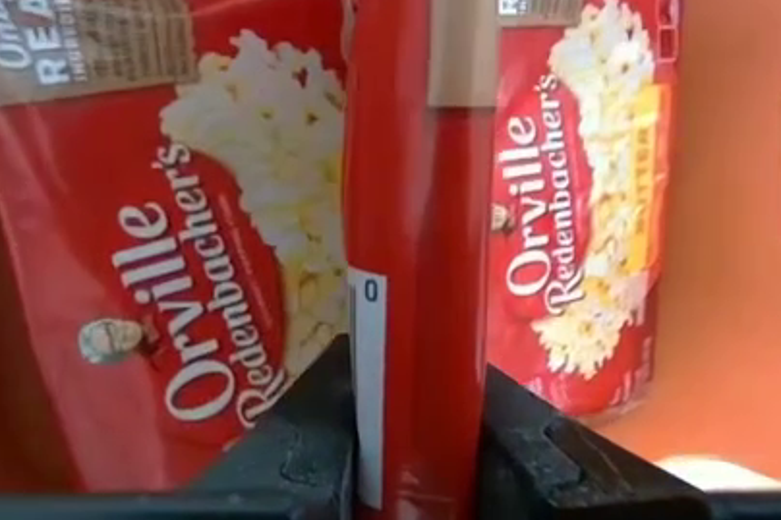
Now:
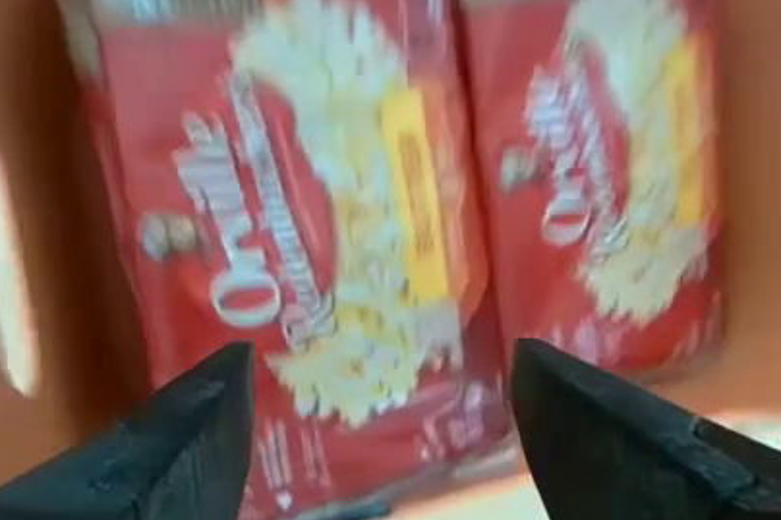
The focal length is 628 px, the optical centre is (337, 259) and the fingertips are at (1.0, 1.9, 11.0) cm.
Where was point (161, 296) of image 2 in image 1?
[102, 401]
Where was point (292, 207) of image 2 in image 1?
[242, 281]
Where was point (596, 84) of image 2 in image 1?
[569, 130]
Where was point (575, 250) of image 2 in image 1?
[536, 300]
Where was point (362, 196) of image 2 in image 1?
[313, 257]
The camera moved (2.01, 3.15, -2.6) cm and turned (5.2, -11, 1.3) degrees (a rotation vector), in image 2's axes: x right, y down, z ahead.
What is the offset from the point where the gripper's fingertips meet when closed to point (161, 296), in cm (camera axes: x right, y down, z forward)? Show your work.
Same point in image 1: (102, 401)
Lens distortion: small
Corrected for the turn = (102, 401) rotated by (-5.2, 11, -1.3) degrees = (232, 457)
Shift in y = 457 − 296 = 161 px
Pixels from centre = 457 − 259 = 198 px
Depth = (focal length × move down − pixels from centre × move ahead) ÷ shift = (628 × 3.15 − 198 × (-2.6)) ÷ 161 = (1978.2 − (-514.8)) ÷ 161 = 2493 ÷ 161 = 15.5 cm
Right of the camera = (x − centre x) × depth ÷ focal length = (161 − 337) × 15.5 ÷ 628 = -4.3 cm
Down from the camera = (y − centre y) × depth ÷ focal length = (296 − 259) × 15.5 ÷ 628 = 0.9 cm
From the fingertips = (right, down, depth) − fingertips = (-4.3, 0.9, 15.5) − (1.0, 1.9, 11.0) = (-5.3, -1.0, 4.5) cm
Would closing now pinch that exact spot? no
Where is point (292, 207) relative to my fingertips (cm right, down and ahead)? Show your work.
Same point in image 1: (242, 281)
Lens distortion: small
Corrected for the turn = (242, 281) rotated by (-5.2, 11, -1.3) degrees = (364, 339)
Shift in y = 339 − 207 = 132 px
Pixels from centre = 339 − 259 = 80 px
Depth = (focal length × move down − pixels from centre × move ahead) ÷ shift = (628 × 3.15 − 80 × (-2.6)) ÷ 132 = (1978.2 − (-208)) ÷ 132 = 2186.2 ÷ 132 = 16.6 cm
Right of the camera = (x − centre x) × depth ÷ focal length = (292 − 337) × 16.6 ÷ 628 = -1.2 cm
Down from the camera = (y − centre y) × depth ÷ focal length = (207 − 259) × 16.6 ÷ 628 = -1.4 cm
From the fingertips = (right, down, depth) − fingertips = (-1.2, -1.4, 16.6) − (1.0, 1.9, 11.0) = (-2.2, -3.3, 5.6) cm
Would closing now pinch that exact spot? no
